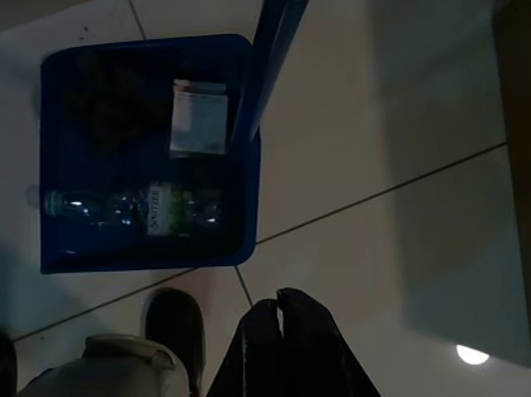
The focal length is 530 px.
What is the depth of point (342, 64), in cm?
67.6
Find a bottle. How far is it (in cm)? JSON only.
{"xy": [162, 208], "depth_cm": 59.5}
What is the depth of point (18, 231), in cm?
64.6
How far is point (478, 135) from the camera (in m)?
0.684
